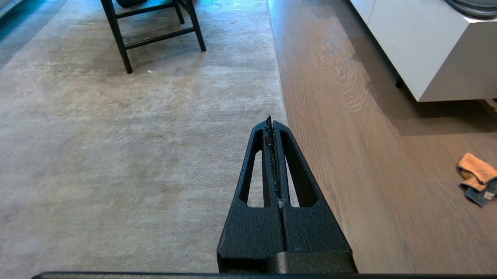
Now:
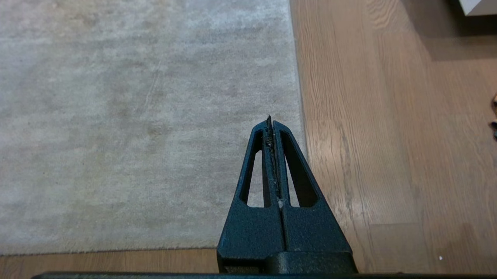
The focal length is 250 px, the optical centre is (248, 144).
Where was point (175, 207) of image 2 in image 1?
[180, 260]
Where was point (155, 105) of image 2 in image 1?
[170, 168]
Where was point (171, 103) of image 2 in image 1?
[184, 167]
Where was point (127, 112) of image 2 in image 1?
[145, 174]
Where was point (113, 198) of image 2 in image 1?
[122, 251]
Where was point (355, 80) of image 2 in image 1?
[339, 150]
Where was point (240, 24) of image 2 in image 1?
[243, 108]
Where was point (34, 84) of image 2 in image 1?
[70, 150]
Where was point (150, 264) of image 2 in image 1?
out of view
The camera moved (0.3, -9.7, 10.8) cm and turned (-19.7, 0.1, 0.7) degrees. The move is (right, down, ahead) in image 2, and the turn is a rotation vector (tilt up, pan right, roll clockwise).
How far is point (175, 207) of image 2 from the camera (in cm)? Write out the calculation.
In image 1: (180, 260)
Lens distortion: small
With the camera's turn undone = (180, 260) rotated by (19.7, -0.1, -0.7) degrees = (186, 167)
Disparity in y = 167 − 207 = -40 px
Pixels from centre = 167 − 144 = 23 px
Depth = (focal length × move down − pixels from centre × move ahead) / disparity = (250 × (-9.7) − 23 × 10.8) / (-40) = (-2425 − 248.4) / (-40) = -2673.4 / (-40) = 66.8 cm
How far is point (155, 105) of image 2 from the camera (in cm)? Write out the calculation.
In image 1: (170, 168)
Lens distortion: small
With the camera's turn undone = (170, 168) rotated by (19.7, -0.1, -0.7) degrees = (167, 82)
Disparity in y = 82 − 105 = -23 px
Pixels from centre = 82 − 144 = -62 px
Depth = (focal length × move down − pixels from centre × move ahead) / disparity = (250 × (-9.7) − (-62) × 10.8) / (-23) = (-2425 − (-669.6)) / (-23) = -1755.4 / (-23) = 76.3 cm
